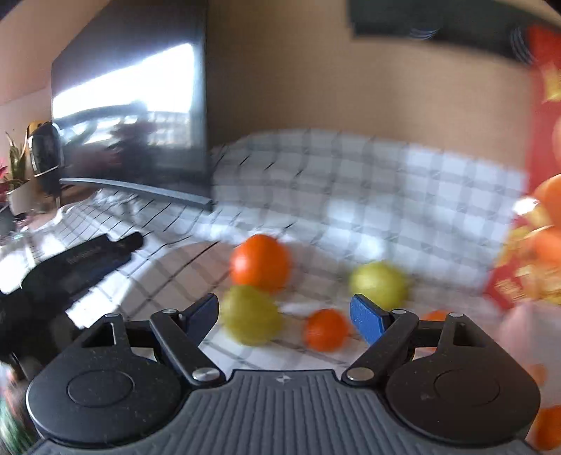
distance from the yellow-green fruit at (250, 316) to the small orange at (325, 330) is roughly 2.7 inches
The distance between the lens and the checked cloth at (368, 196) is 12.5 inches.
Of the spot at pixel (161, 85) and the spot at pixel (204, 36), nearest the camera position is the spot at pixel (204, 36).
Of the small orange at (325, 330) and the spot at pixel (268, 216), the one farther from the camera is the spot at pixel (268, 216).
